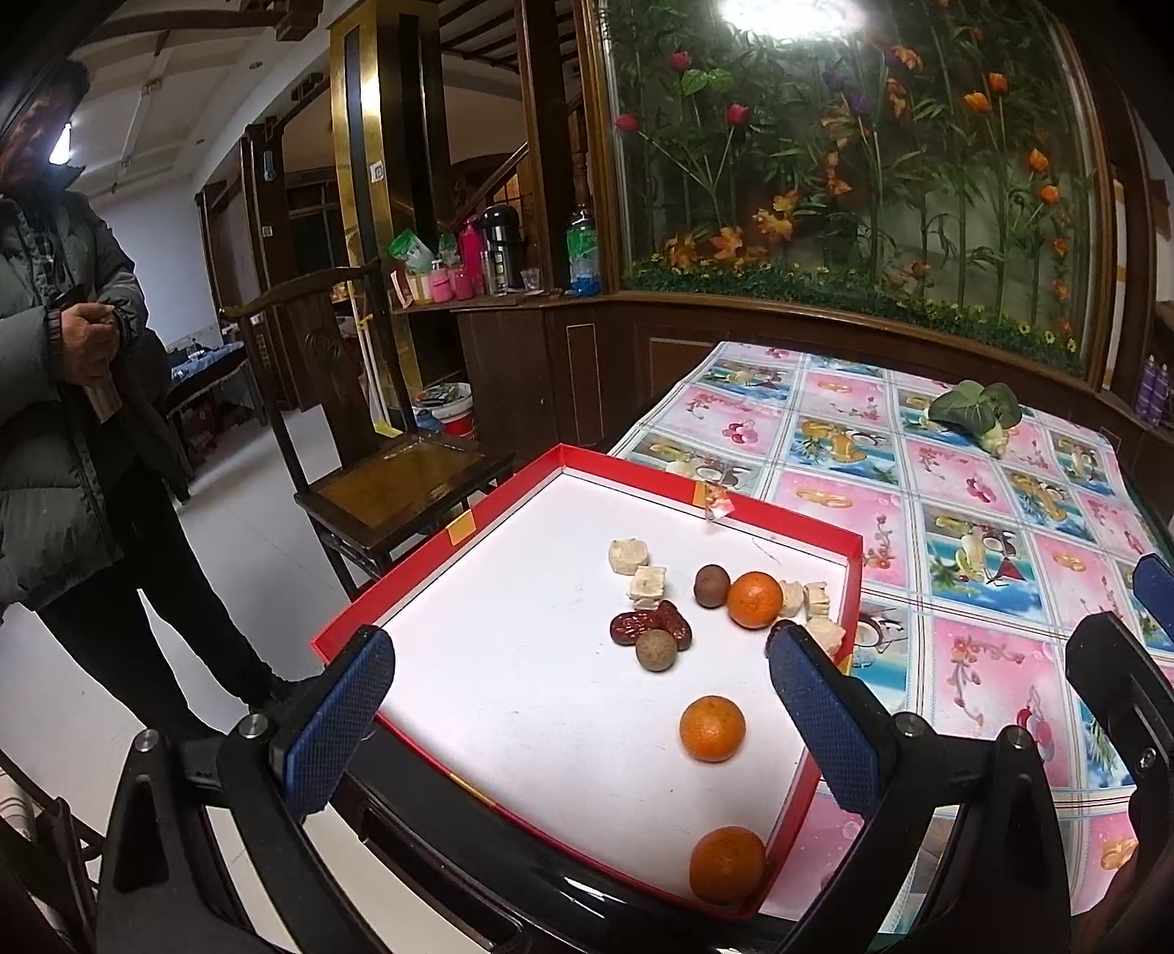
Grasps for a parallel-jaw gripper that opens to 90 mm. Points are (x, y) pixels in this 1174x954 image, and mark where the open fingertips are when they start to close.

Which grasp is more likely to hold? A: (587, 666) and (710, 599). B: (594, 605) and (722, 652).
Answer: B

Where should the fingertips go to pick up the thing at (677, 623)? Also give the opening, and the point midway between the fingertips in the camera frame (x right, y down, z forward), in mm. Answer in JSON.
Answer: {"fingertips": [[604, 611], [709, 649]], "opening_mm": 65, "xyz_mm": [41, 76, 247]}

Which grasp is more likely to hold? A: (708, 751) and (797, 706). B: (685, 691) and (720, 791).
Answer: B

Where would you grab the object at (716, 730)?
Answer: [[658, 718], [759, 754]]

